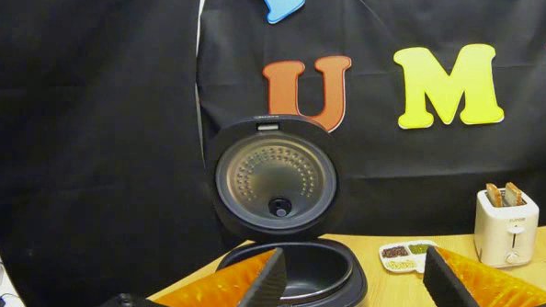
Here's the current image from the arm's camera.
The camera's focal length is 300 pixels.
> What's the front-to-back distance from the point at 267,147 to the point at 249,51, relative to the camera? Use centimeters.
55
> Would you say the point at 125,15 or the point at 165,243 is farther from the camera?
point at 165,243
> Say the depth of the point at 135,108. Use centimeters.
93
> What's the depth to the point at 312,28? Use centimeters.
91
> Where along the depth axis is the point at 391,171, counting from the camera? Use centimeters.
83
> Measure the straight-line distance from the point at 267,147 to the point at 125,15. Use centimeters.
83
